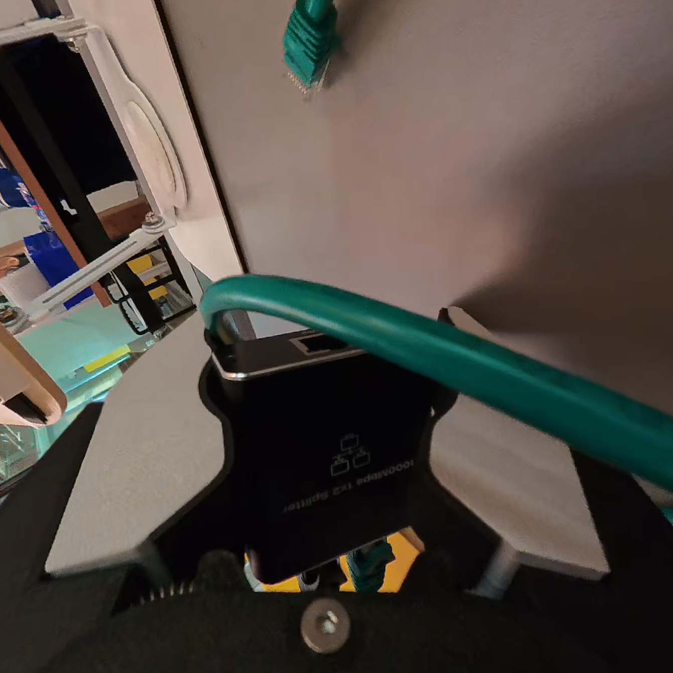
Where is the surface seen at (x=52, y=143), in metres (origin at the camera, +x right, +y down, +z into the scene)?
(-0.859, -0.579, 1.217)

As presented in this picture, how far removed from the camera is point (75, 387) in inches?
180.64

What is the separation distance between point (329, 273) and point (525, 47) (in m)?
0.123

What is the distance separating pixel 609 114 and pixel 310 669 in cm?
10.2

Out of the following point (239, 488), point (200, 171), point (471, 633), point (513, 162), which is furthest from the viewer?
point (200, 171)

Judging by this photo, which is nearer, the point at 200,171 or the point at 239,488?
the point at 239,488

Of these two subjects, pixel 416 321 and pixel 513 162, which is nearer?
pixel 416 321

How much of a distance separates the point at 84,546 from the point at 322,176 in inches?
5.59

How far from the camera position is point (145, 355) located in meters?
0.101

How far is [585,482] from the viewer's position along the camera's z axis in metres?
0.071

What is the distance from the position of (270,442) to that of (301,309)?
0.039m

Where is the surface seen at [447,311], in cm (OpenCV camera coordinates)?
(3.2, -0.7, 12.0)

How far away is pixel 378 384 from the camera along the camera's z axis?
0.319 ft

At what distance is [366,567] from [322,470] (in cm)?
4.9

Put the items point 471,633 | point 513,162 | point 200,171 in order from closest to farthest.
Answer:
point 471,633
point 513,162
point 200,171

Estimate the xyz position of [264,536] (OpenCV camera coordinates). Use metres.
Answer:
(-0.017, 0.048, 0.096)

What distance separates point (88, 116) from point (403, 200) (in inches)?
70.99

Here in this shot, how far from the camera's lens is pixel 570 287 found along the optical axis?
10.2 cm

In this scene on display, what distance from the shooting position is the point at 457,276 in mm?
130

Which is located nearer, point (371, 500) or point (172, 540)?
point (172, 540)

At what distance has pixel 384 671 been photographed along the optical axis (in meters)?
0.044

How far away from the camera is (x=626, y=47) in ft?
0.237

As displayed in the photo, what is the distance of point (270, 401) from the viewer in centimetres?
8.7
